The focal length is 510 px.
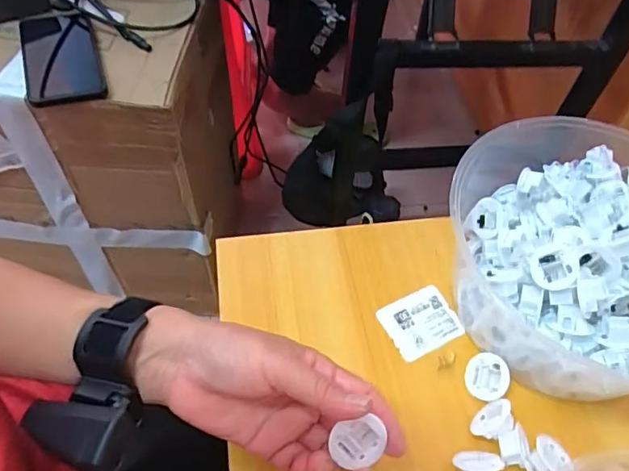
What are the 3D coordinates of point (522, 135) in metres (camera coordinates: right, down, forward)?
(0.172, -0.082, 0.405)

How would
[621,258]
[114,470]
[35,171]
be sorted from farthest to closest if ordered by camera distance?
1. [35,171]
2. [621,258]
3. [114,470]

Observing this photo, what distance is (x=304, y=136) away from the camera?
4.066ft

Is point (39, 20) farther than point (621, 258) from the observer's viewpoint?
Yes

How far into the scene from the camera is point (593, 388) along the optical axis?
330mm

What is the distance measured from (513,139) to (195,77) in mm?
455

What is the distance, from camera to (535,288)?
36.8 centimetres

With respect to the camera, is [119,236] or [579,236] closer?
[579,236]

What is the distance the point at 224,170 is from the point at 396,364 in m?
0.642

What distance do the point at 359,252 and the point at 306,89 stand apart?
78.7 cm

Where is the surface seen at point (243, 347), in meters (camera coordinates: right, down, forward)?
(-0.039, 0.063, 0.294)

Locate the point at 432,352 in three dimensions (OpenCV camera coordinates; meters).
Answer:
(0.090, 0.089, 0.382)

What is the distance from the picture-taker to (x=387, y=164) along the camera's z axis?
80.7cm

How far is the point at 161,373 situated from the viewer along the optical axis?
30.2 cm

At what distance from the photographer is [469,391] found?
36.1 centimetres

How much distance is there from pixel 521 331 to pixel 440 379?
68 millimetres

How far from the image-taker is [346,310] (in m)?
0.403

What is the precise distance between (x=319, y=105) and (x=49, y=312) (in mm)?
919

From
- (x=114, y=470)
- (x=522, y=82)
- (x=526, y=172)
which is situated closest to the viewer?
(x=114, y=470)

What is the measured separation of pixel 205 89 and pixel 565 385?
619 mm

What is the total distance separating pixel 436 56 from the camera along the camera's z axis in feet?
2.077

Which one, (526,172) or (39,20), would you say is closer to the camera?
(526,172)

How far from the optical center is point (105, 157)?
24.99 inches
